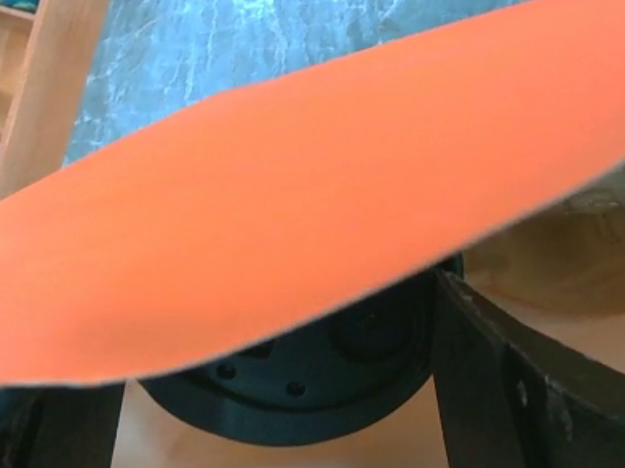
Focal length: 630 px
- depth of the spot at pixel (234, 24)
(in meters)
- Somewhere near 0.371 meters.
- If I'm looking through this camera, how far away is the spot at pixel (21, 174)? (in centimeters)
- Approximately 39.8 centimeters.
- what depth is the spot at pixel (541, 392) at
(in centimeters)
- Depth: 8.7 centimeters.
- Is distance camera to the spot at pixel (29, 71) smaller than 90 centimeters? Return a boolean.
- True
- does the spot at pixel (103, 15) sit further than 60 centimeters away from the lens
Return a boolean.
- False
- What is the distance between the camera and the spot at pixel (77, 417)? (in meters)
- Its depth is about 0.105 meters.
